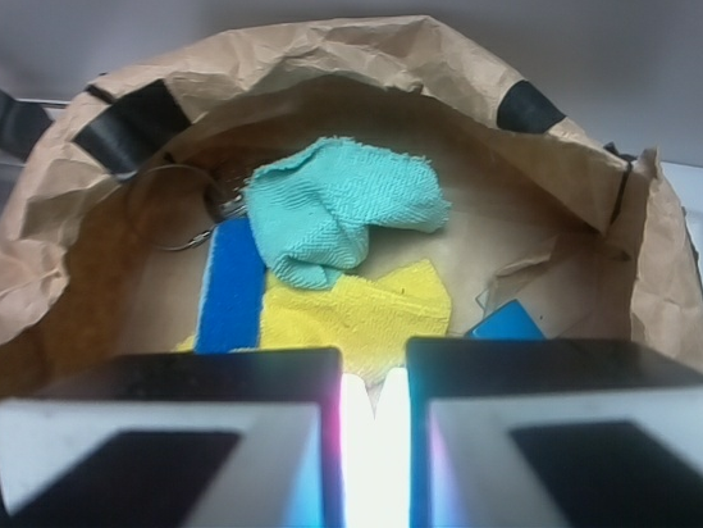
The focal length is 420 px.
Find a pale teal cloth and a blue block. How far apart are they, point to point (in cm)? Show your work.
Pale teal cloth: pixel (314, 201), depth ≈ 20.1 cm
Blue block: pixel (233, 272), depth ≈ 21.0 cm
Gap across the image ≈ 5.4 cm
Depth gap = 21.0 - 20.1 = 0.9 cm
Total distance = √(gap across the image² + depth gap²) = √(5.4² + 0.9²) = 5.5 cm
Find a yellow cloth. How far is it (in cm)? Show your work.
Location: (365, 317)
Edge pixels: (260, 334), (448, 318)
Size in the image = √((448 - 260)² + (334 - 318)²) = 189 px
Actual size ≈ 9.4 cm
Depth = focal length × actual size / size in the image = 420 × 9.4 / 189 = 20.9 cm
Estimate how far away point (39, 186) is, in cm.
14.0
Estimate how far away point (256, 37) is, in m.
0.159
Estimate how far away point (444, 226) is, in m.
0.233
